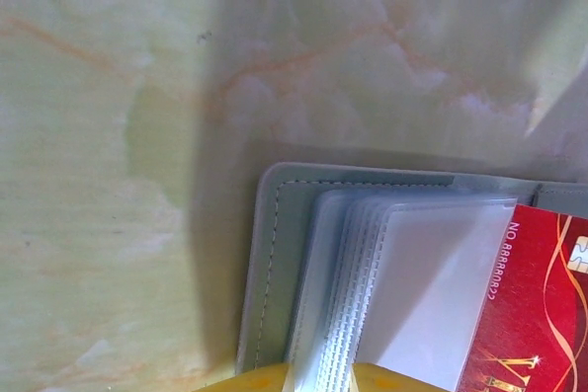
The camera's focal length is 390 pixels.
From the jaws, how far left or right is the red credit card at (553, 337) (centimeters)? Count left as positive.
-7.5
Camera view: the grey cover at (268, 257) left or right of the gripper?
left
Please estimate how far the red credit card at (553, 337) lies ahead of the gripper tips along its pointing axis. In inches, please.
1.0
